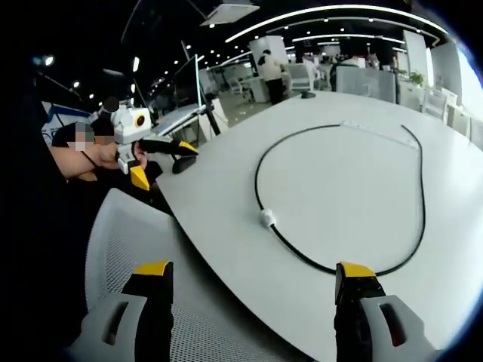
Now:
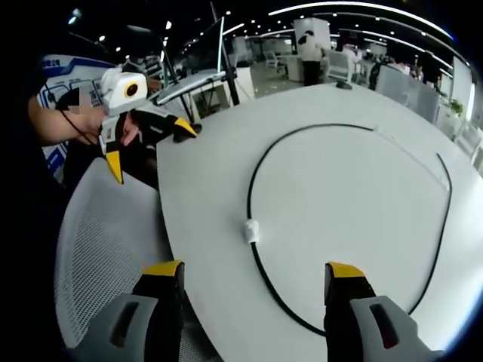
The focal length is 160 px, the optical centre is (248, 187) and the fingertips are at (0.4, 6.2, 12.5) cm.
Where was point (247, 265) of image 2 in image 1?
[272, 243]
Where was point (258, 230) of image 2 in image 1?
[273, 215]
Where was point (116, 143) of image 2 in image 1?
[136, 161]
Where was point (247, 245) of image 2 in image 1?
[267, 229]
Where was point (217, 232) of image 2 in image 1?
[239, 227]
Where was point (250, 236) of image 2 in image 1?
[269, 220]
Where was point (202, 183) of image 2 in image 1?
[212, 197]
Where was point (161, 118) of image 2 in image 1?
[166, 143]
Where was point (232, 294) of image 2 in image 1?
[265, 268]
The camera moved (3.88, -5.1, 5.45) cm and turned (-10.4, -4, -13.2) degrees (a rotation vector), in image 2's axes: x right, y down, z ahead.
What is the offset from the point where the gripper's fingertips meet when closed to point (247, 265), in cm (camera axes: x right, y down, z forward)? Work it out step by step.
In image 1: (272, 243)
Lens distortion: too large to triangulate
Depth ≈ 19.0 cm
Right of the camera ≈ -0.1 cm
Down from the camera ≈ 10.1 cm
From the fingertips = (right, down, depth) − fingertips = (-0.1, 10.1, 19.0) − (0.4, 6.2, 12.5) = (-0.5, 3.9, 6.5) cm
Between the fingers? no
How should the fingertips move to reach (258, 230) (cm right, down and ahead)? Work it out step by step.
In image 1: (273, 215)
Lens distortion: small
With the camera's turn undone = (273, 215) rotated by (10.4, 4, 13.2) degrees = (280, 192)
Disparity in y = 192 − 230 = -38 px
Pixels from centre = 192 − 187 = 5 px
Depth = (focal length × move down − pixels from centre × move ahead) ÷ disparity = (160 × (-5.1) − 5 × 5.45) ÷ (-38) = (-816 − 27.25) ÷ (-38) = -843.25 ÷ (-38) = 22.2 cm
Right of the camera = (x − centre x) × depth ÷ focal length = (258 − 248) × 22.2 ÷ 160 = 1.4 cm
Down from the camera = (y − centre y) × depth ÷ focal length = (230 − 187) × 22.2 ÷ 160 = 6.0 cm
From the fingertips = (right, down, depth) − fingertips = (1.4, 6.0, 22.2) − (0.4, 6.2, 12.5) = (1.0, -0.2, 9.7) cm
Between the fingers? no
